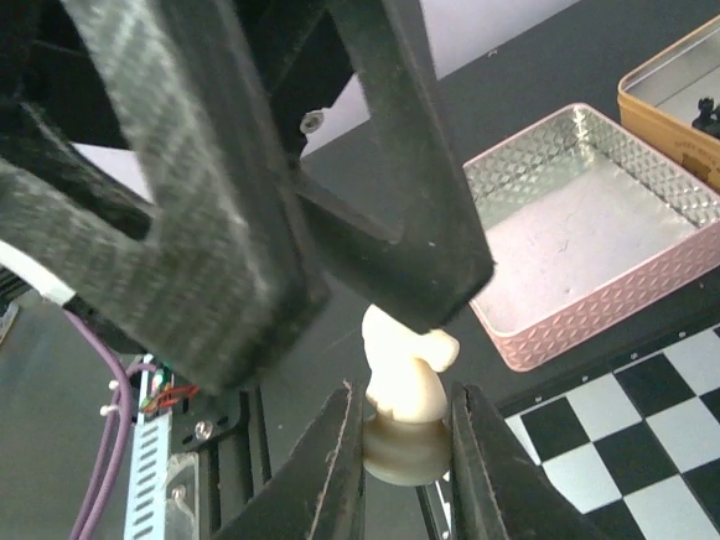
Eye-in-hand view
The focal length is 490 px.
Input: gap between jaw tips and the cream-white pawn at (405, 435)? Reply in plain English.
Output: About 0.011 metres straight-line.
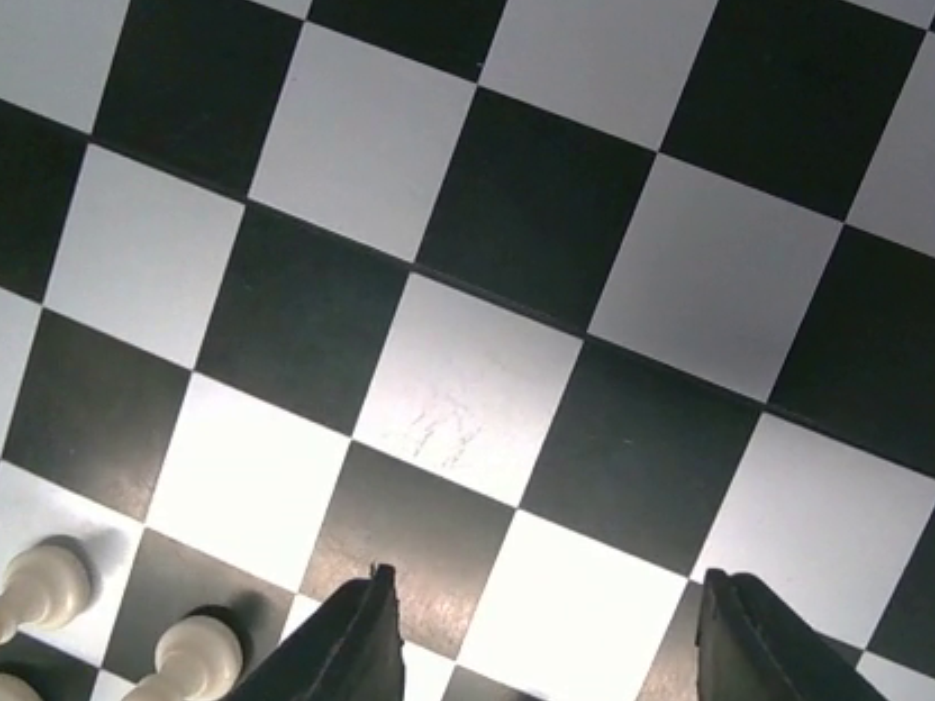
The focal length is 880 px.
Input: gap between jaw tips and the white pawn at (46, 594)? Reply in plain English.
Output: About 0.110 metres straight-line.
